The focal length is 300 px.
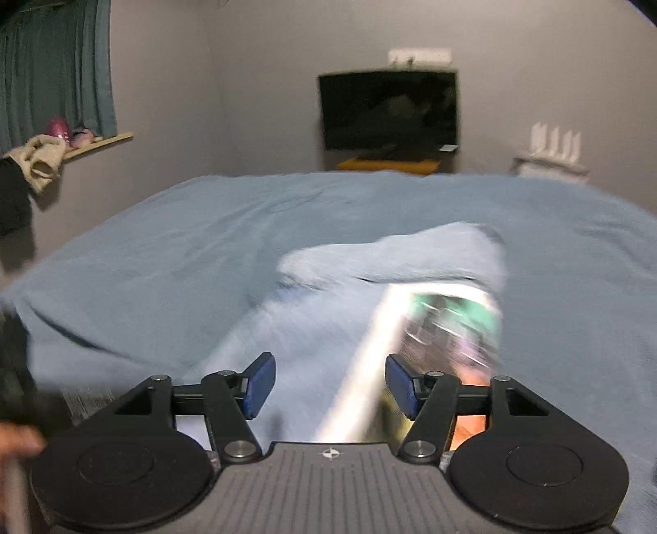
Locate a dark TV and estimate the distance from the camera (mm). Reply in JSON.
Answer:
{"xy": [388, 111], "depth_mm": 1553}

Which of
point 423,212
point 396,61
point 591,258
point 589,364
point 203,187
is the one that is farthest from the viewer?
point 396,61

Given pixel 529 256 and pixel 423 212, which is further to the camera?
pixel 423 212

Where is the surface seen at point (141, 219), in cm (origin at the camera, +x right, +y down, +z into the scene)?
(-56.5, -21.3, 80.7)

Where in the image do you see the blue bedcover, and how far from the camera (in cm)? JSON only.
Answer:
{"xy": [164, 247], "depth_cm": 61.8}

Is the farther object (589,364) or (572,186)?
(572,186)

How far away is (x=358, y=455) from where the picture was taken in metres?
0.059

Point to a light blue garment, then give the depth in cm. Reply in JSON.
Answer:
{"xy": [390, 263], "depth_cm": 35.4}

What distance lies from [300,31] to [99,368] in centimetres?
228.2

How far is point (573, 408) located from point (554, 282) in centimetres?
23.5

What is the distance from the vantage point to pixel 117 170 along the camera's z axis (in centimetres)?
162.2

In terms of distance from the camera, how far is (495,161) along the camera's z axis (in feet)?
5.152

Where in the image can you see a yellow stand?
(390, 165)

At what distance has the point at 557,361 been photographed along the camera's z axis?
0.929ft

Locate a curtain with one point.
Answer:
[53,70]

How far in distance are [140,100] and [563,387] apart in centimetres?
255.2

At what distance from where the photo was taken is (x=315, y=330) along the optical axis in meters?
0.274

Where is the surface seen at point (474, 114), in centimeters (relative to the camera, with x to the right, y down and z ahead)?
(87.7, -104.1, 148.7)

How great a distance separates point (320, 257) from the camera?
0.377m

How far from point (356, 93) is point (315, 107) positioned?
415mm

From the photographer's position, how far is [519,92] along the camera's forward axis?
1281 millimetres

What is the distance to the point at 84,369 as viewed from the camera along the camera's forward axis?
0.289 meters
